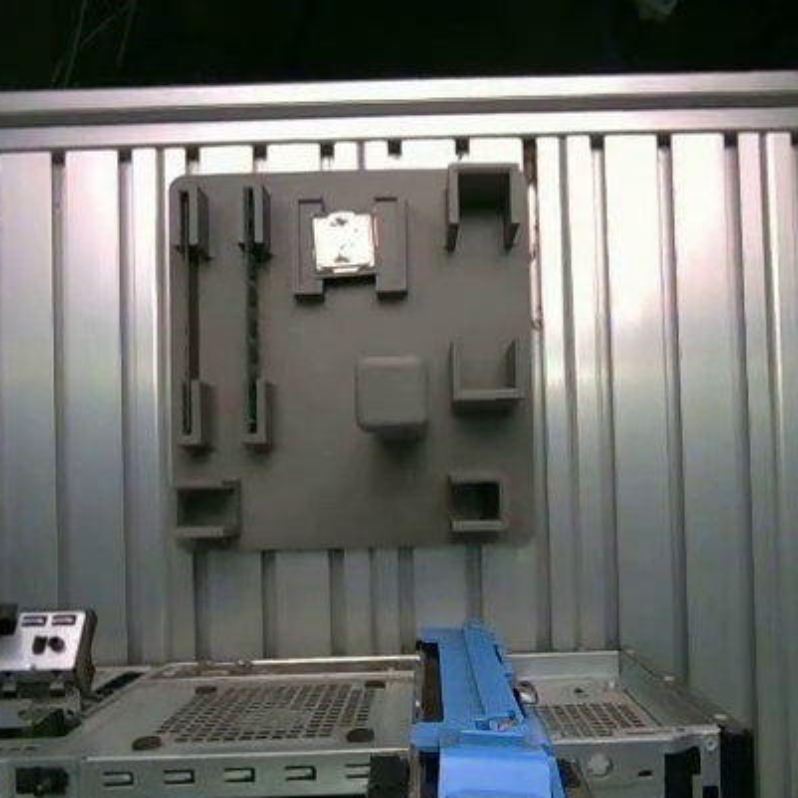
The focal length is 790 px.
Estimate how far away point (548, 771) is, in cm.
12.4
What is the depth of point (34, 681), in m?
0.327
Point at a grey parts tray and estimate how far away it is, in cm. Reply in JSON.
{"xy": [355, 329], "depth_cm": 45.2}
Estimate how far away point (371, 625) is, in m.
0.458
